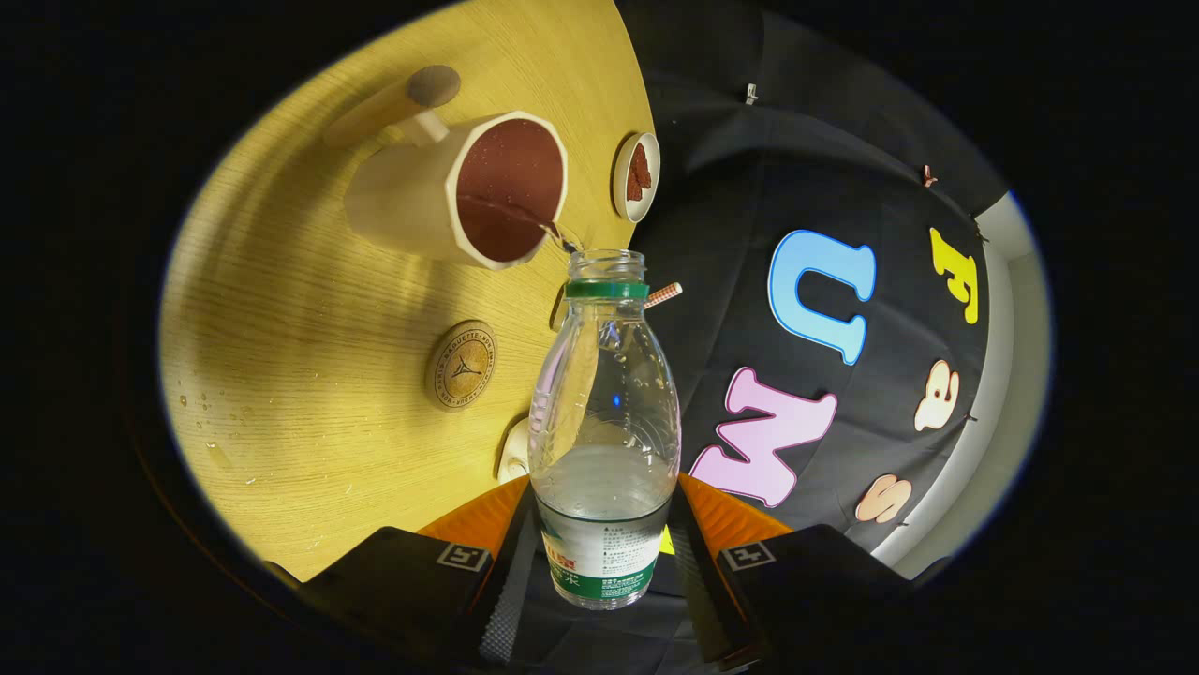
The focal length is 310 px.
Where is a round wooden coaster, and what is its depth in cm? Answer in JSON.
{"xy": [455, 378], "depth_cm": 24.4}
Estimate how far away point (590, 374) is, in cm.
10.2
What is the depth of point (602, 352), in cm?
10.3
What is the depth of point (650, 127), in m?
0.520
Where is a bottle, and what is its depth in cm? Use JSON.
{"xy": [605, 439], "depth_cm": 10.0}
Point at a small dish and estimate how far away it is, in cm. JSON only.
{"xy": [643, 202], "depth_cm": 58.9}
